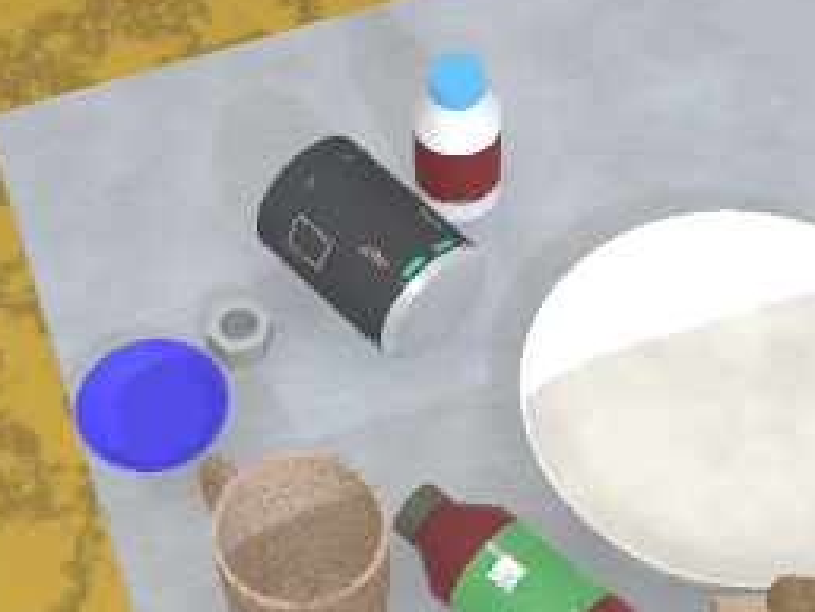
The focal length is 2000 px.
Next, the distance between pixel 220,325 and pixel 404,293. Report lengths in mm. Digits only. 114
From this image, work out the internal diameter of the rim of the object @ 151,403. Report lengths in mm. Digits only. 76
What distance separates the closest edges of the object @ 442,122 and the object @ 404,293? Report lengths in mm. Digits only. 19
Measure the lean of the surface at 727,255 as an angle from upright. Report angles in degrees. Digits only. 61
